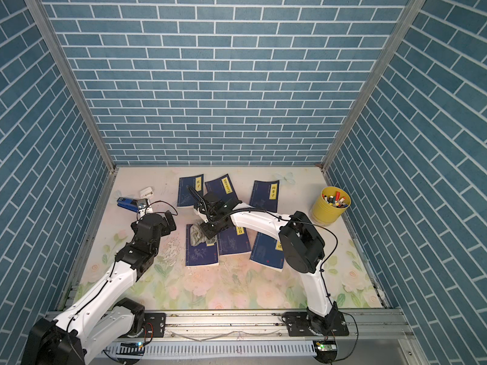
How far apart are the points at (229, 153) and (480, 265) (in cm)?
94.5
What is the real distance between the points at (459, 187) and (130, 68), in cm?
111.4
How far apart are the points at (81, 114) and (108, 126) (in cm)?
12.2
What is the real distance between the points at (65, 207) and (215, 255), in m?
0.61
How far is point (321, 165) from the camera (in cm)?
126.4
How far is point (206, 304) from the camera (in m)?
0.80
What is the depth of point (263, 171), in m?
1.24
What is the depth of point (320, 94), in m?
0.96
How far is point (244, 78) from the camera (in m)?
0.90
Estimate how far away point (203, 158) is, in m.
1.24
